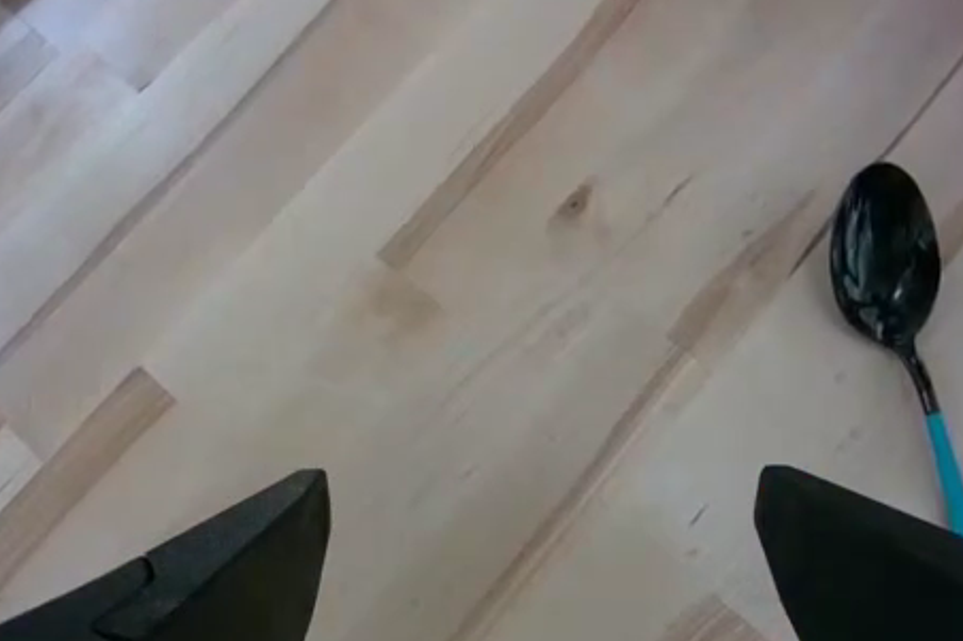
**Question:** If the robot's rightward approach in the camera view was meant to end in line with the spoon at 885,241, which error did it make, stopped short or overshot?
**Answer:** Stopped short

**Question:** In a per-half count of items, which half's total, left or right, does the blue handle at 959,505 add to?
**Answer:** Right

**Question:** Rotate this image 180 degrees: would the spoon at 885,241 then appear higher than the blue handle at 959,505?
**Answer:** No

